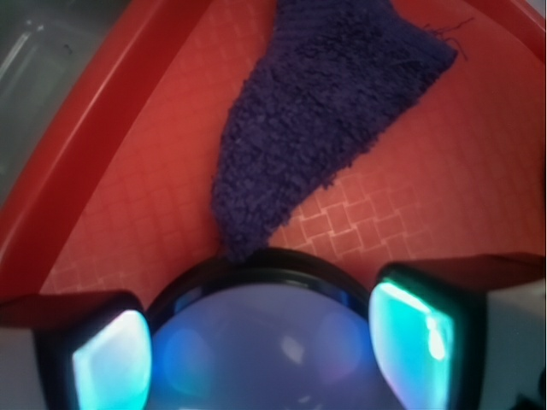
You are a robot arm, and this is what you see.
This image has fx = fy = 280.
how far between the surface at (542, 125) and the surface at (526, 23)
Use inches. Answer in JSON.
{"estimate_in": 1.9}

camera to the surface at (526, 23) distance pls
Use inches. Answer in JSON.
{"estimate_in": 4.2}

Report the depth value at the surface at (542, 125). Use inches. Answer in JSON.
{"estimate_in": 4.3}

